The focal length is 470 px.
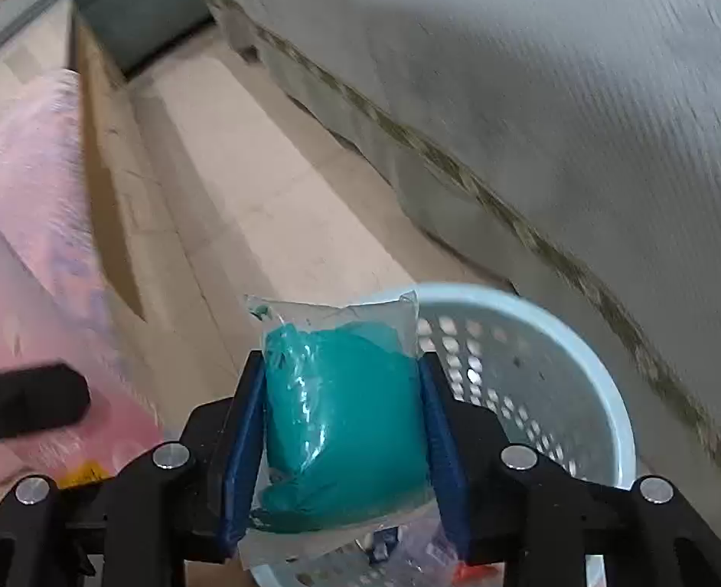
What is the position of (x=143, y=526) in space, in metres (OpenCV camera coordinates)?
(-0.036, 0.040, 0.067)

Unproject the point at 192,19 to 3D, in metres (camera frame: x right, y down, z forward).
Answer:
(-0.520, -0.837, 1.218)

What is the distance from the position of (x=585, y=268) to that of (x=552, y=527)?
0.337 metres

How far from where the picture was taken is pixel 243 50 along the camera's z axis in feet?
3.690

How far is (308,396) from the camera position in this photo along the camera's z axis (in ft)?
0.355

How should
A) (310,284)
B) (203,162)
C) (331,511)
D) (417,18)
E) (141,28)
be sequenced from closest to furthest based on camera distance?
(331,511)
(417,18)
(310,284)
(203,162)
(141,28)

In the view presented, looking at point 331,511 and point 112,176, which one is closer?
point 331,511

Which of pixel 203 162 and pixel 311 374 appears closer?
pixel 311 374

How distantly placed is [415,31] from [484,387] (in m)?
0.329

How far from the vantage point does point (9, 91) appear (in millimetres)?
555

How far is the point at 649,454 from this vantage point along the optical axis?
416 millimetres

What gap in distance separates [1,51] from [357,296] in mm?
1089

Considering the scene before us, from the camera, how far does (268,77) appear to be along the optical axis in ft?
3.359

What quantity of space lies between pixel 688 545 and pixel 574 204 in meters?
0.296

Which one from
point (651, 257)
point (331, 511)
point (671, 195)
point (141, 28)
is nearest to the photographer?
point (331, 511)

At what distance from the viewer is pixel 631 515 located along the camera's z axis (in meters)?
0.072

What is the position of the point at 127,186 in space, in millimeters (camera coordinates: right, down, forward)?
(-327, -145, 595)

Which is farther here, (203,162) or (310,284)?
(203,162)

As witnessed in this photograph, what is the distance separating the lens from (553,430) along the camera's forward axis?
0.375 metres

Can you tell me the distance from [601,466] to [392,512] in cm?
24.5

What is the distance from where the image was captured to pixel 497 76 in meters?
0.297

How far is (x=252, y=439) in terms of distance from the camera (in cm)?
10.1

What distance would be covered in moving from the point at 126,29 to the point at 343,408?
1466 mm
